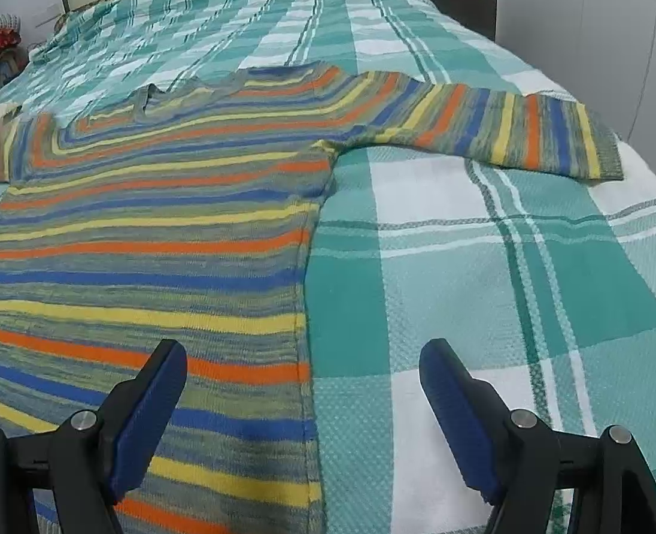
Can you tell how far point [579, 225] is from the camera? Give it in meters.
About 0.207 m
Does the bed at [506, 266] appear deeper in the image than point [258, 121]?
No
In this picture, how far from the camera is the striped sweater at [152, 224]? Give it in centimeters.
About 24.7 cm
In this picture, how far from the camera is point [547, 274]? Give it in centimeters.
About 18.7 cm
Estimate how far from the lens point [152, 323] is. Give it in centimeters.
About 19.0 cm
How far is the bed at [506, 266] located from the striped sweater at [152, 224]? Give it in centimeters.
About 23.7 cm
